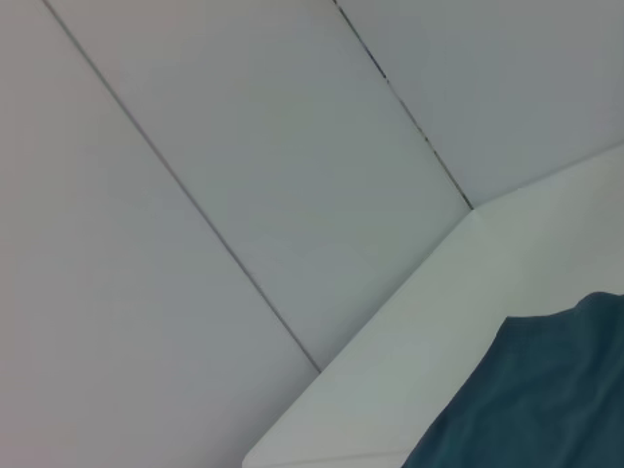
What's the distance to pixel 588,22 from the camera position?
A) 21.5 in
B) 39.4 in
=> B
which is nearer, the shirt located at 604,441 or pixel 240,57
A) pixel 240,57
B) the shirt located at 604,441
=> B
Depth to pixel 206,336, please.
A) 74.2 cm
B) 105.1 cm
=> B
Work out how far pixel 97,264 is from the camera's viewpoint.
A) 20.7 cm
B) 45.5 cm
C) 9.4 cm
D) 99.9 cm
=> D
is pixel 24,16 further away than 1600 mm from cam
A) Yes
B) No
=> B
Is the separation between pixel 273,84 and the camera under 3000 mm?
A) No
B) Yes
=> B
